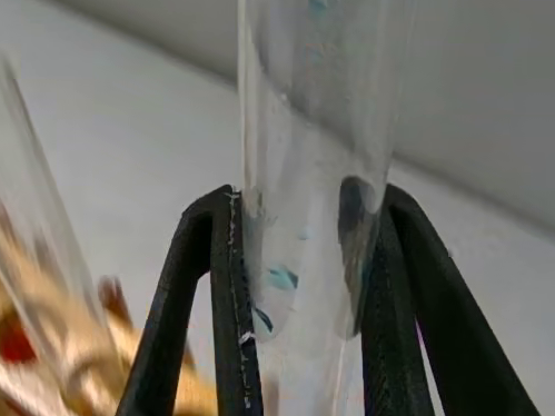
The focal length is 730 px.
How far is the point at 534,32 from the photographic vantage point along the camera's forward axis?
0.924 feet

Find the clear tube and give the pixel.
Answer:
(313, 51)

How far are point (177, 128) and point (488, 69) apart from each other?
0.547 feet

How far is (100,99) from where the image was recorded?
412 millimetres

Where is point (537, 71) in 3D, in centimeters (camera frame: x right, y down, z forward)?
(10.2, -5.3, 29.1)

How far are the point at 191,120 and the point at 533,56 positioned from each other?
0.597 feet

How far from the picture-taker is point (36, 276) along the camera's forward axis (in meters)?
0.22

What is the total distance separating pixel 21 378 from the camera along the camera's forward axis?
19.5cm

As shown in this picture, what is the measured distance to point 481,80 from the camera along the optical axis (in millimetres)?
311

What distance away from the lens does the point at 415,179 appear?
36.4 centimetres

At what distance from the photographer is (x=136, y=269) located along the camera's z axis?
1.076ft

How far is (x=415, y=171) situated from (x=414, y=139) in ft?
0.06

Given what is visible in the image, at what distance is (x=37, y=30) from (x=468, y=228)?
0.30 meters

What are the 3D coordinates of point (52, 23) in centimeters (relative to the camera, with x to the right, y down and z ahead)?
(-14.5, -11.8, 46.4)

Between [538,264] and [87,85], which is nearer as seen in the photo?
[538,264]

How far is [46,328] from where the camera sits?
20.5cm

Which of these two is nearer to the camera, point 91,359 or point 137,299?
point 91,359
